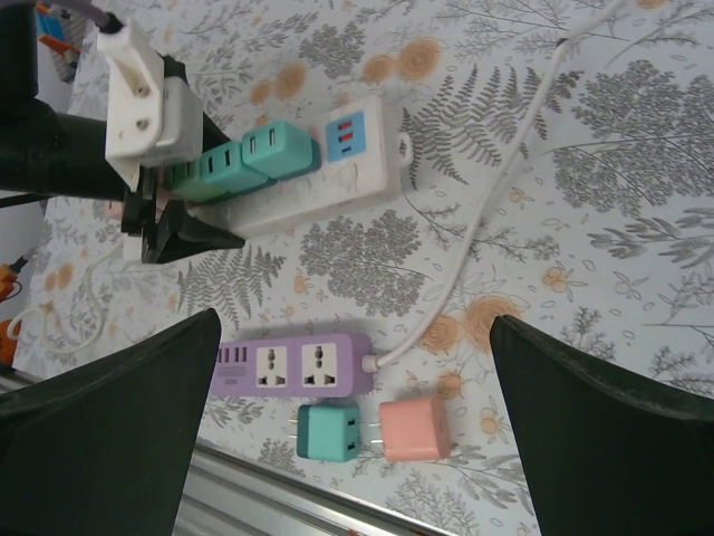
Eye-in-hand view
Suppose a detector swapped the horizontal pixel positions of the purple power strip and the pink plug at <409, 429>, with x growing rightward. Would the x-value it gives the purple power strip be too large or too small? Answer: too large
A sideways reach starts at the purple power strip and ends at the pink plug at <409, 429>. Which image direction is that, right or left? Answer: right
